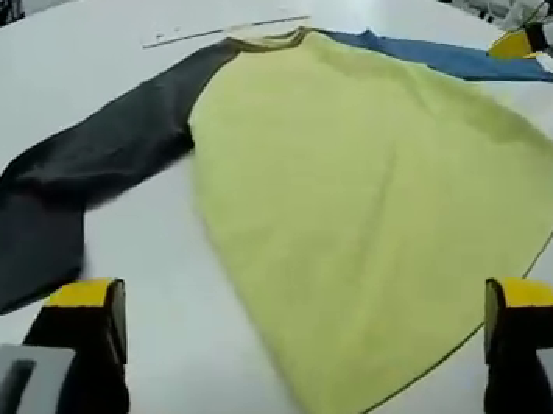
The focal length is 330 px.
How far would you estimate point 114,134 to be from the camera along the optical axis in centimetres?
26.8

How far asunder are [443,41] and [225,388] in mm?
565

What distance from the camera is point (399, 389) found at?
144 millimetres

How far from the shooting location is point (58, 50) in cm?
43.6

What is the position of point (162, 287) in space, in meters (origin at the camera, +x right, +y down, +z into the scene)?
(-0.067, 0.050, 0.185)

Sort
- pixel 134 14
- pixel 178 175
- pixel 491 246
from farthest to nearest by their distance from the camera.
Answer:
pixel 134 14
pixel 178 175
pixel 491 246

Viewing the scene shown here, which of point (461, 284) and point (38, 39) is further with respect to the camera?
point (38, 39)

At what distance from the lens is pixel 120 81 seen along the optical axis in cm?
34.6

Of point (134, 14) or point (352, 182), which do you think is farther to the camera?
point (134, 14)

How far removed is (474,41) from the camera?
46.6 cm

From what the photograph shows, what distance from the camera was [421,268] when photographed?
0.189m

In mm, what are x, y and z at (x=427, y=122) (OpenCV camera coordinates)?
(146, -78, 287)

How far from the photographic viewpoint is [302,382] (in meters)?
0.150

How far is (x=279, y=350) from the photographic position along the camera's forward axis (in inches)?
6.35

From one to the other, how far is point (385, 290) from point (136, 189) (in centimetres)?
18.7

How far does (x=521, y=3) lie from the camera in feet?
4.738

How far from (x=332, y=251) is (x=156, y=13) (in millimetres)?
580

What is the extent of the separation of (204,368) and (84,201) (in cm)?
15.5

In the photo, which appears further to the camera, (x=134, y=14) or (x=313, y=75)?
(x=134, y=14)

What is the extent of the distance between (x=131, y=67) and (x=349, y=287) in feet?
1.215

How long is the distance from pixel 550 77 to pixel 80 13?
3.314 ft

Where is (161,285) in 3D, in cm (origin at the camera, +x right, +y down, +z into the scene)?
(-6.9, 4.9, 18.6)

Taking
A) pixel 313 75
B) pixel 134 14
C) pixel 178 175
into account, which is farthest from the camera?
pixel 134 14
